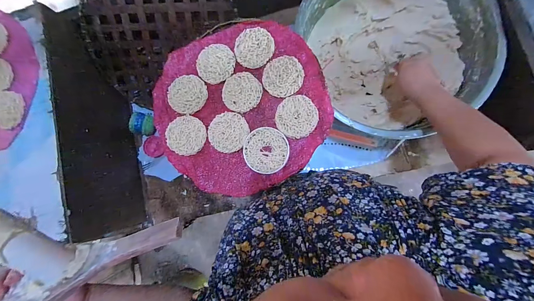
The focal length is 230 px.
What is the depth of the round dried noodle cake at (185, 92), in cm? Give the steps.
Edges: (167, 94), (208, 94)
Actual span ≈ 8.4 cm
Apparent span = 208 - 167 = 41 px
Depth = focal length × actual span / apparent span = 230 × 8.4 / 41 = 47.1 cm
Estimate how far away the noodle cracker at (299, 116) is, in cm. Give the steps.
Edges: (274, 117), (319, 117)
Actual span ≈ 8.3 cm
Apparent span = 319 - 274 = 45 px
Depth = focal length × actual span / apparent span = 230 × 8.3 / 45 = 42.4 cm
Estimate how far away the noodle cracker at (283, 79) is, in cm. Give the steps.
Edges: (262, 76), (304, 76)
Actual span ≈ 8.2 cm
Apparent span = 304 - 262 = 42 px
Depth = focal length × actual span / apparent span = 230 × 8.2 / 42 = 44.9 cm
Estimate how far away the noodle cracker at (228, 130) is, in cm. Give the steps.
Edges: (207, 132), (249, 132)
Actual span ≈ 8.3 cm
Apparent span = 249 - 207 = 42 px
Depth = focal length × actual span / apparent span = 230 × 8.3 / 42 = 45.5 cm
